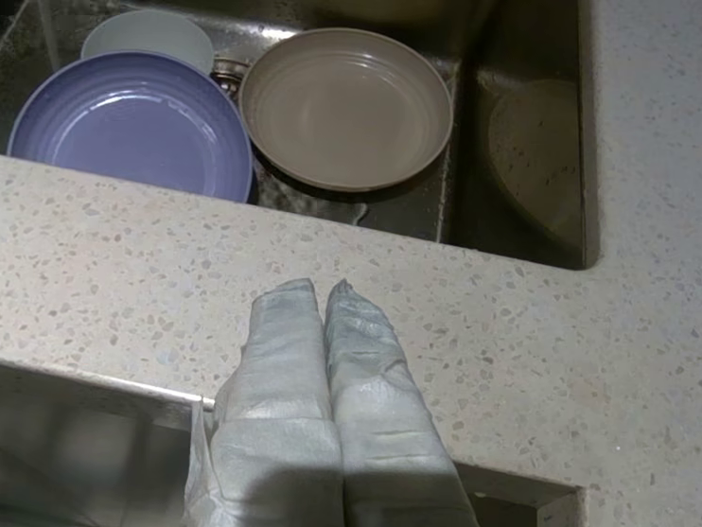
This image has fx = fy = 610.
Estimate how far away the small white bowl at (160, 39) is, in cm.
60.0
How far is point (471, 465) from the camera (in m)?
0.23
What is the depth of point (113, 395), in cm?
24.8
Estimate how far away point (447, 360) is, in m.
0.25
